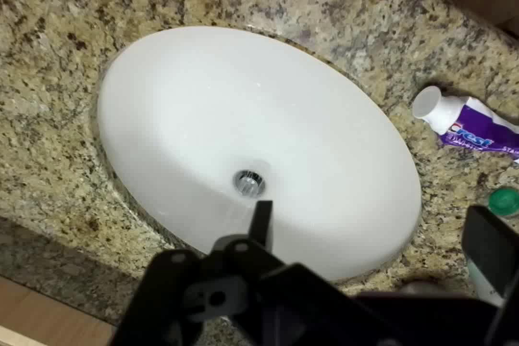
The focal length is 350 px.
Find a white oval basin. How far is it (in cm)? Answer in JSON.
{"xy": [222, 104], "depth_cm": 38.5}
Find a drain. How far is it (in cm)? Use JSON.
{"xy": [248, 179], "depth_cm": 44.0}
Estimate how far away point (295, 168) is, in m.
0.412
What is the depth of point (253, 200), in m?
0.466
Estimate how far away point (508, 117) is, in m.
0.323
